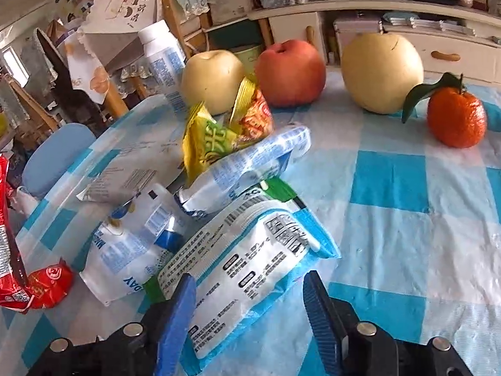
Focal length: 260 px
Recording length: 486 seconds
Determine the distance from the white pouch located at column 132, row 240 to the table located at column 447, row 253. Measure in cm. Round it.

20

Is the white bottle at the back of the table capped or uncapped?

Capped

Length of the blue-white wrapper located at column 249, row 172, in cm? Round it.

9

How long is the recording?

The recording is 486 seconds long.

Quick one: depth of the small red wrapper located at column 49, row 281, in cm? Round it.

18

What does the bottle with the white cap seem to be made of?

Plastic

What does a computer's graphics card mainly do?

It processes and produces the images shown on the screen.

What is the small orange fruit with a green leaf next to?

It is next to a large, round, pale yellow fruit.

